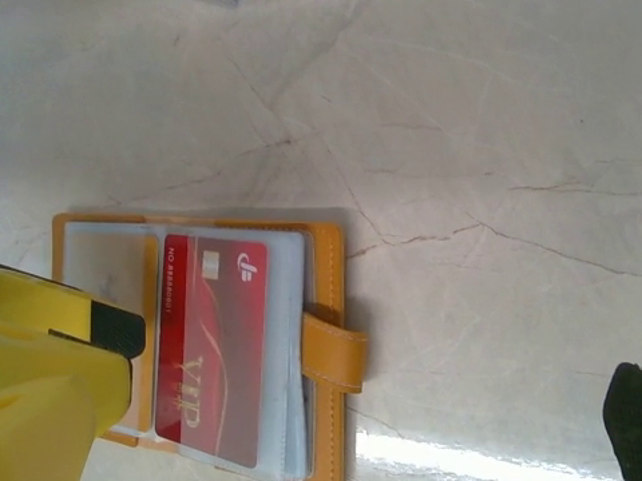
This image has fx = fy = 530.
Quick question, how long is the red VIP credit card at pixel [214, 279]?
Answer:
8.5 cm
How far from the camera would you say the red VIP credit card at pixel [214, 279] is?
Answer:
21.0 cm
